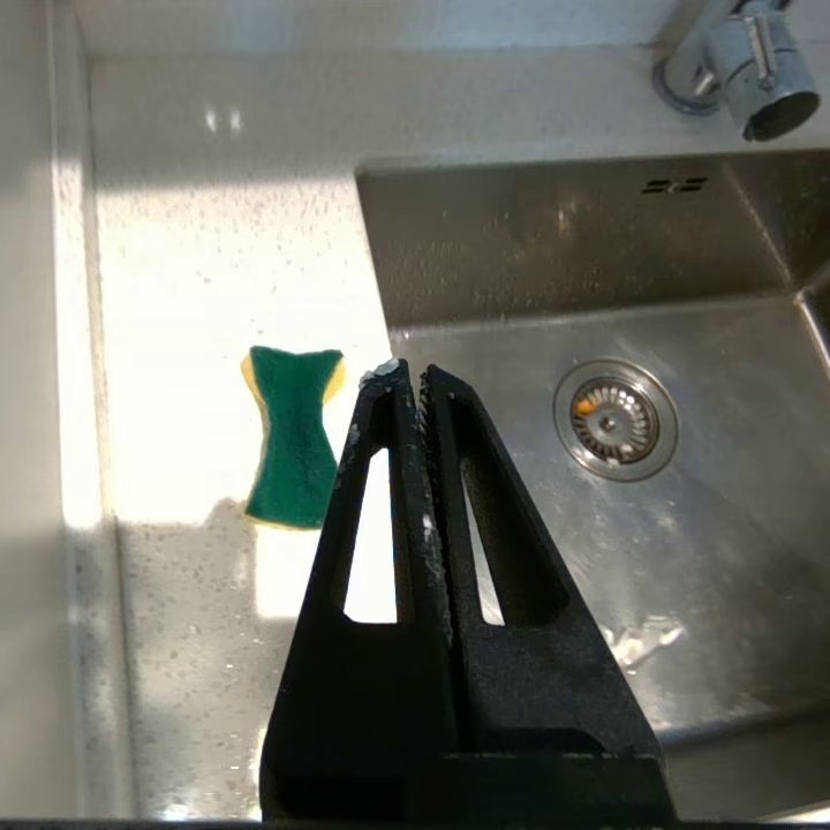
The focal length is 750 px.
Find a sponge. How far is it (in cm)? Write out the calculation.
Pixel: (296, 382)
Edges: (283, 525), (294, 353)
Size in pixels = sqrt((294 - 283)**2 + (525 - 353)**2) = 172 px
Actual size ~ 8.9 cm
Distance = focal length * actual size / size in pixels = 750 * 8.9 / 172 = 38.8 cm
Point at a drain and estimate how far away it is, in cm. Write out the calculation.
Pixel: (613, 407)
Edges: (556, 420), (676, 420)
Size in pixels = 676 - 556 = 120 px
Actual size ~ 11.3 cm
Distance = focal length * actual size / size in pixels = 750 * 11.3 / 120 = 70.6 cm
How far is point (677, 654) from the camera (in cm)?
59.1
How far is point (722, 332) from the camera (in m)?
0.712
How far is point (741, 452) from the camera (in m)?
0.668
